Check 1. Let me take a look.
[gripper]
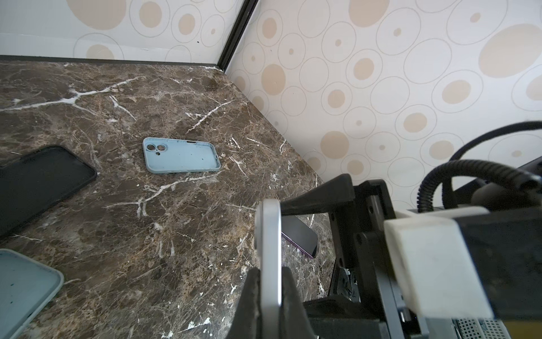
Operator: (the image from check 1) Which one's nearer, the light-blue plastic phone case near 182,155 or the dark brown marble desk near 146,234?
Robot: The dark brown marble desk
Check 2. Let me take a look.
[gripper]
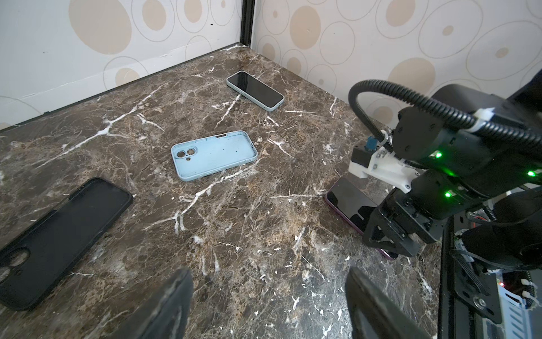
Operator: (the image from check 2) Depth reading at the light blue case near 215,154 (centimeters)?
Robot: 36.2cm
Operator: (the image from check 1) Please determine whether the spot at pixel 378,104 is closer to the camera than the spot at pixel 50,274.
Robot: Nope
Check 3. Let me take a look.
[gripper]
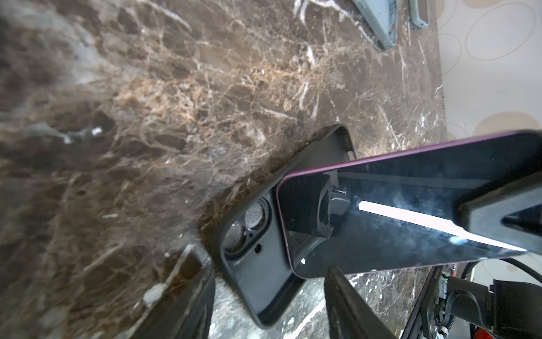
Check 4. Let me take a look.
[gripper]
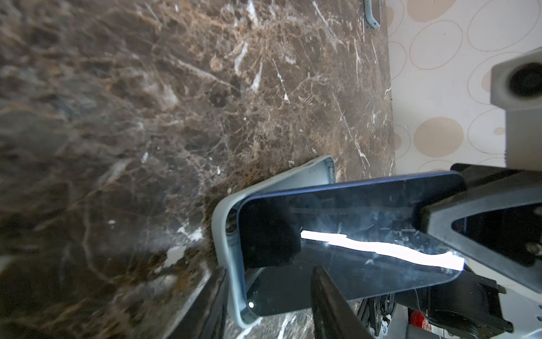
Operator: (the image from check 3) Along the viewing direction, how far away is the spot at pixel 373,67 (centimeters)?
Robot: 23.6cm
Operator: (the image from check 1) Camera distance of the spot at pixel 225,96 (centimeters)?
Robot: 64.4cm
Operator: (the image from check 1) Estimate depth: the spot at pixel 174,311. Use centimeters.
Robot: 25.9cm
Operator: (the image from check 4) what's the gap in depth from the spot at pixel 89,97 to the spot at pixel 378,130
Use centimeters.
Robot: 33.0cm
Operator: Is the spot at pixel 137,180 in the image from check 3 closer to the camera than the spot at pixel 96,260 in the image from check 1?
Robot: Yep
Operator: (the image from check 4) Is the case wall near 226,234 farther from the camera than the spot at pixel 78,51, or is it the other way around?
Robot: The case wall near 226,234
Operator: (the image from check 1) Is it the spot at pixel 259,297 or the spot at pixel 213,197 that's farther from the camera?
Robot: The spot at pixel 213,197
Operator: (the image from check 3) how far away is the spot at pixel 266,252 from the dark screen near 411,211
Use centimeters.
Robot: 9.1cm
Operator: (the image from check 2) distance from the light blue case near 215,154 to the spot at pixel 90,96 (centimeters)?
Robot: 32.0cm
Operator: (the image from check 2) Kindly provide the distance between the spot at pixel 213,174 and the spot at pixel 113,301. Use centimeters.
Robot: 19.8cm
